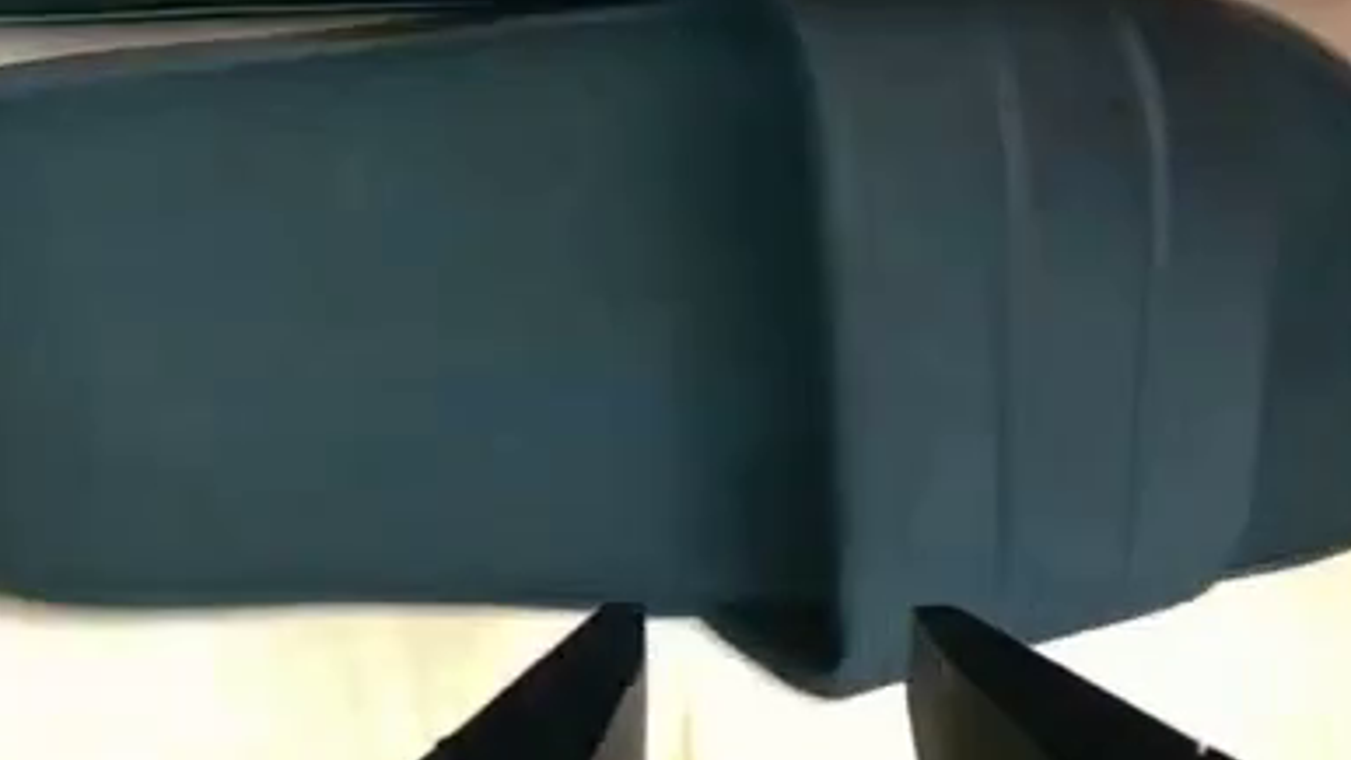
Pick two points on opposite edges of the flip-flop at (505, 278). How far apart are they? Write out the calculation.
Actual size ≈ 9.1 cm
Endpoints: (481, 26), (537, 605)
Size in the image = sqrt((537 - 481)^2 + (605 - 26)^2) = 582 px
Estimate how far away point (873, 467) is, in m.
0.155
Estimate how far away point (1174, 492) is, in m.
0.168
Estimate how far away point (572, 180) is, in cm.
17.1
